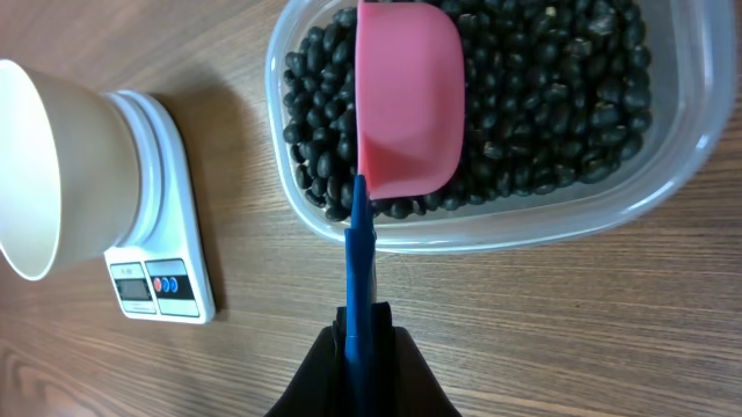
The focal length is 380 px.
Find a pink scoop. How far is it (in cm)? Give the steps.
Pixel: (410, 81)
Edge pixels: (356, 100), (464, 100)
Apparent size = 464 - 356 = 108 px
Actual size: about 3.7 cm
Depth = focal length * actual size / apparent size = 380 * 3.7 / 108 = 13.0 cm
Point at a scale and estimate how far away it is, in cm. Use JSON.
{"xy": [155, 264], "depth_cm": 34.3}
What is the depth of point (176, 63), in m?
0.329
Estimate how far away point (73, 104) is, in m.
0.264
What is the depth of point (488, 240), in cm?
13.3
